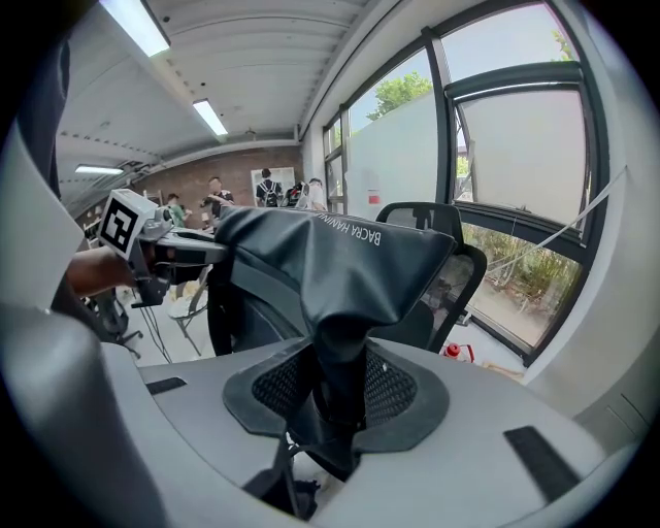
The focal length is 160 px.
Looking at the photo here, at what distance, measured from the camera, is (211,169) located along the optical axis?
278.2 cm

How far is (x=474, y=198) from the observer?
0.834 metres

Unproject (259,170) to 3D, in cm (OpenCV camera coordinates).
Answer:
(-176.4, -213.8, 308.6)

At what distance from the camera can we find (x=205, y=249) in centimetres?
16.2

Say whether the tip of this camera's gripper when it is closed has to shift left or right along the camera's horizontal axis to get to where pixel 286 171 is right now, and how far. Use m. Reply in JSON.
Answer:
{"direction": "left", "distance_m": 1.158}

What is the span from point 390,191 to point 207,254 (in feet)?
5.299

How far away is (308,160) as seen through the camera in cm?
291.9

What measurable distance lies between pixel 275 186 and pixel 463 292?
130.19 inches

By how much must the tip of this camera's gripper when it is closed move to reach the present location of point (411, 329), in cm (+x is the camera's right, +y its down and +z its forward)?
(29.0, 19.4, 41.3)

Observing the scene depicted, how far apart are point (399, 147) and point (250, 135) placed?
3.472m

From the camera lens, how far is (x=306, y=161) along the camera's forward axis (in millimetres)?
3037

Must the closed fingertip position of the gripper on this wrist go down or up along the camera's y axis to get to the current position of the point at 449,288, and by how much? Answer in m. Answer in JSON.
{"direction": "down", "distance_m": 0.036}

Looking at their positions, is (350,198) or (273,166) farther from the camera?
(273,166)

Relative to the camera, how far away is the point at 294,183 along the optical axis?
11.217 feet

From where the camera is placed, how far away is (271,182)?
109.38 inches

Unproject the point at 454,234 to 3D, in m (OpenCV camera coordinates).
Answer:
(0.383, -0.092, 0.428)

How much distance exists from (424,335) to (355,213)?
0.877m

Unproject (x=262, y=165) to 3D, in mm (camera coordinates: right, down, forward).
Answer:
(-1718, -2291, 3112)

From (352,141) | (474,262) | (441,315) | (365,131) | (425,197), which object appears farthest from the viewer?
(352,141)

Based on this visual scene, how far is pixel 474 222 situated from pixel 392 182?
0.890m

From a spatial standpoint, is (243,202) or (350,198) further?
(243,202)

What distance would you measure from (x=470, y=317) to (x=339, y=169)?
8.827 ft

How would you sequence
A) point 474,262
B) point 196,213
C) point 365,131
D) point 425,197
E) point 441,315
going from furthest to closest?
point 196,213 → point 365,131 → point 425,197 → point 441,315 → point 474,262

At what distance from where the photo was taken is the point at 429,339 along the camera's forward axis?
474 mm

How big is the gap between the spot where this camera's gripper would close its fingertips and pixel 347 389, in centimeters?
4.2

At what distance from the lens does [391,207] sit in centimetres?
58.9
